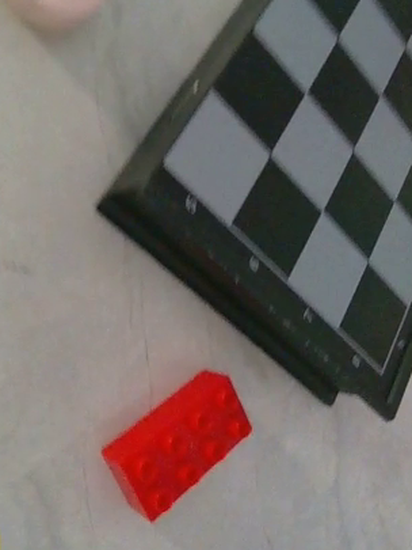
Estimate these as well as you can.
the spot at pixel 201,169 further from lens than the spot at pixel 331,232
no
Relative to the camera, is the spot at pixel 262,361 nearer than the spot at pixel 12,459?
no
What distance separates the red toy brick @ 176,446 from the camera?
approx. 23.0 cm
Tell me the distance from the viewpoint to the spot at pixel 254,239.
approx. 23.0 cm
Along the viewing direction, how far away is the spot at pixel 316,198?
approx. 25.3 cm
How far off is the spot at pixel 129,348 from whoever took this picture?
approx. 24.1 cm
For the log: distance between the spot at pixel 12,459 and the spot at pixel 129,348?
approx. 6.6 cm
